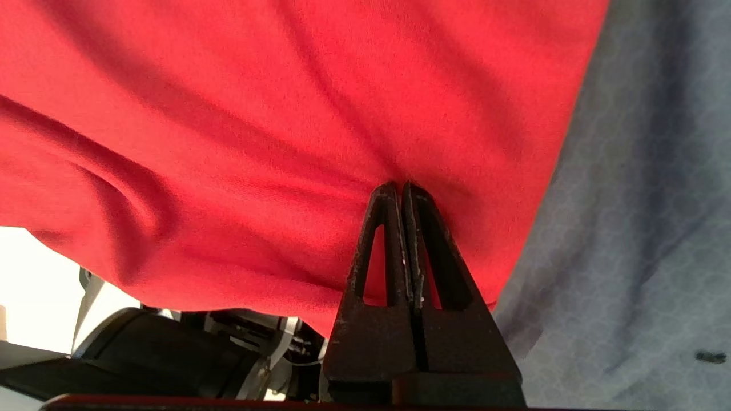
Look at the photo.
Operator: Give me the range from the camera to point (x=642, y=42). A rough figure will do.
Robot: ~11 centimeters.
Operator: Give me the range from the camera to point (x=251, y=212). A rough figure will do.
Robot: ~14 centimeters.
Operator: Give me the range from the camera to point (x=211, y=383). A rough figure will do.
Robot: ~37 centimeters.
